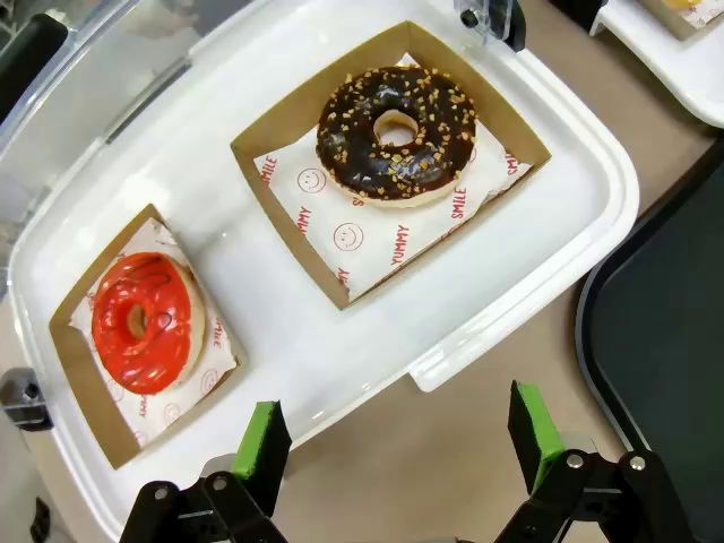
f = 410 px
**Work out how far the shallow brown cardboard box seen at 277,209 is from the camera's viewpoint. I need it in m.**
0.242 meters

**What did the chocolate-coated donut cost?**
I can't tell its price.

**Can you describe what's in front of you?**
A white tray holds two open brown cardboard boxes lined with printed paper, each with a donut in it. One donut has shiny red icing and the other has dark chocolate icing with golden bits on top. Part of a black tray-like object is at the right, and my gripper's fingers are at the bottom.

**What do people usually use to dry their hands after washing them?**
A towel

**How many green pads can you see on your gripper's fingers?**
Two

